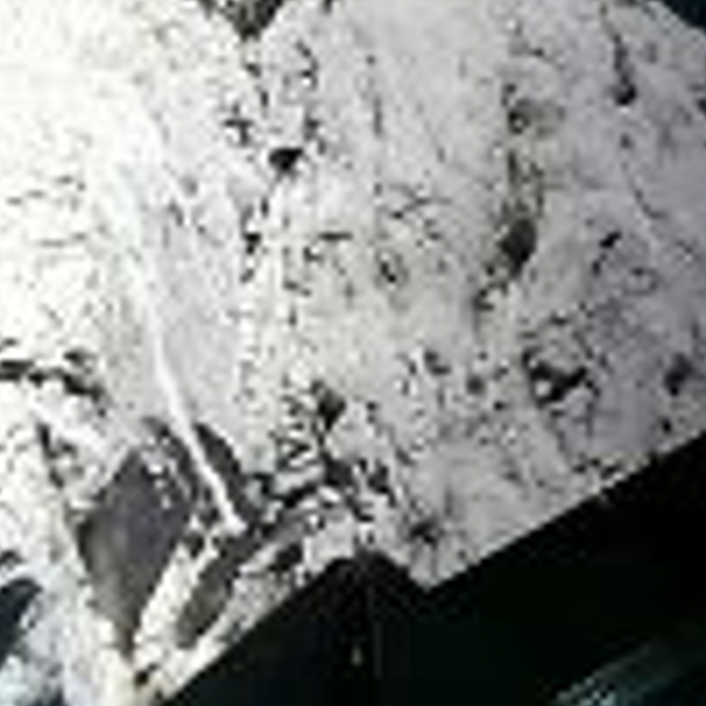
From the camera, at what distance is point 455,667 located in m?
0.136

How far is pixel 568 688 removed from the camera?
43.1 centimetres

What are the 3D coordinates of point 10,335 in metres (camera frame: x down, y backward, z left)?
(-0.004, -0.366, 0.074)

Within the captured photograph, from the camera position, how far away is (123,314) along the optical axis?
1.237 feet

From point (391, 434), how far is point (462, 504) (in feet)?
0.087

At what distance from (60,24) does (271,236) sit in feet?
0.222

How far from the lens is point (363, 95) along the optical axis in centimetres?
40.4

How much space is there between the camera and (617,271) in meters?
0.439

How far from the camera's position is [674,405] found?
44.6cm

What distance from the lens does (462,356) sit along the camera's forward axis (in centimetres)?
41.7

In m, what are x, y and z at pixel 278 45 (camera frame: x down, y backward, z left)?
(-0.071, -0.394, 0.017)

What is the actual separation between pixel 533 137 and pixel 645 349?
0.064 meters

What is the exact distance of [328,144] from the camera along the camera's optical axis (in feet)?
1.311

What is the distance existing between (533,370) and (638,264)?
43 millimetres

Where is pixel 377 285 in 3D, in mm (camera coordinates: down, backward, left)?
(-16, -406, -6)

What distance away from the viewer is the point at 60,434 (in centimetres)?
37.1

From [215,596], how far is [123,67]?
12.2 centimetres

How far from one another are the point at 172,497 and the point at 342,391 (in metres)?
0.049
